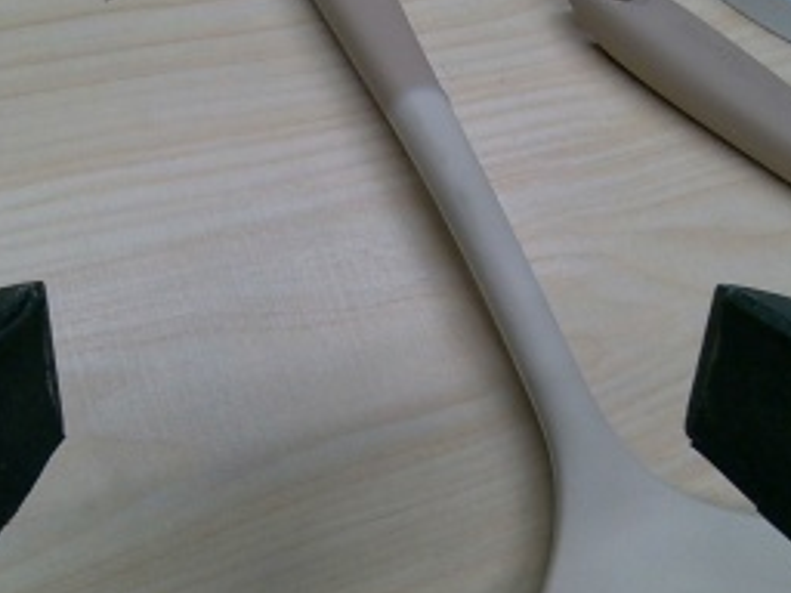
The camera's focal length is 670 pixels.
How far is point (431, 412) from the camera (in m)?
0.161
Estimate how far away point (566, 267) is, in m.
0.178
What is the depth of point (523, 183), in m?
0.187
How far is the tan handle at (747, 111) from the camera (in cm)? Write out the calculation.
Real span ≈ 2.1 cm
Endpoints: (726, 141), (773, 76)
Span in pixels = √((773 - 726)² + (141 - 76)²) = 80 px
Distance = focal length · real span / span in pixels = 670 · 2.1 / 80 = 17.6 cm
